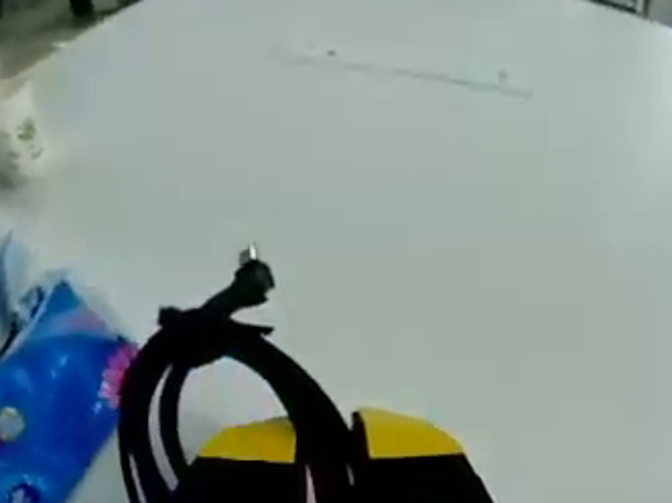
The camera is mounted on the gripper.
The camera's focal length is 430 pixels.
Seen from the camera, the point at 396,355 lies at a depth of 20.7 centimetres.
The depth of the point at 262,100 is 38.1 centimetres.
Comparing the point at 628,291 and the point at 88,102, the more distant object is the point at 88,102.
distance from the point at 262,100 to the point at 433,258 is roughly 23.3 centimetres
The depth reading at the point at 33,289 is 21.7 centimetres.
